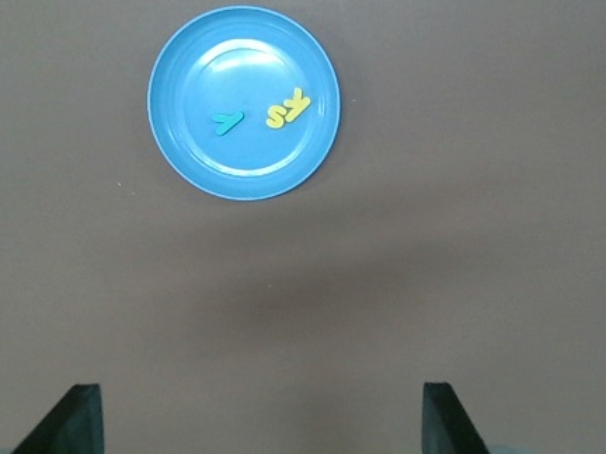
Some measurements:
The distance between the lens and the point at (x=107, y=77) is 0.562 m.
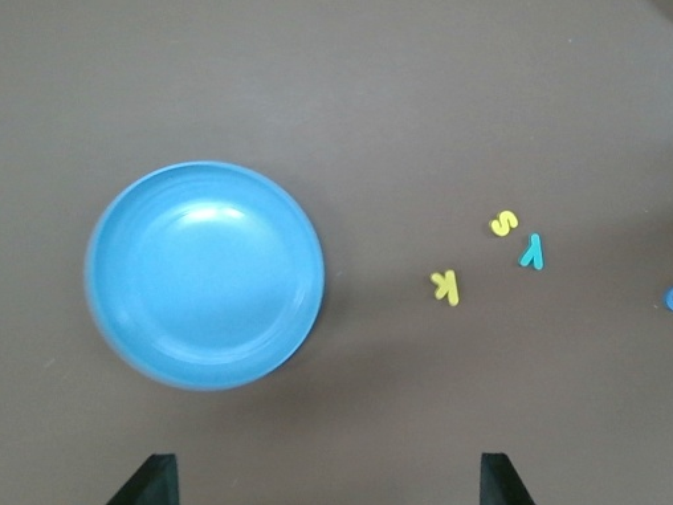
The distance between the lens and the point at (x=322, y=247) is 0.473 m.
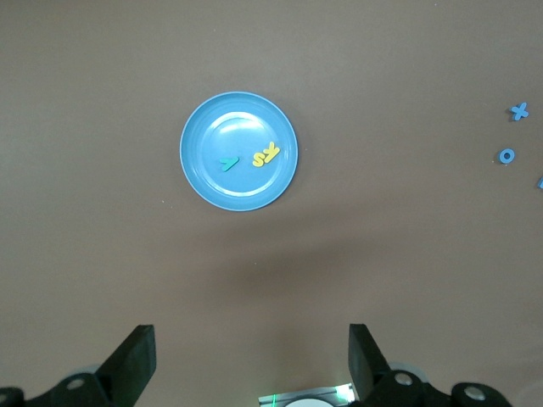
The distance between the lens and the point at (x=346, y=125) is 0.558 m.
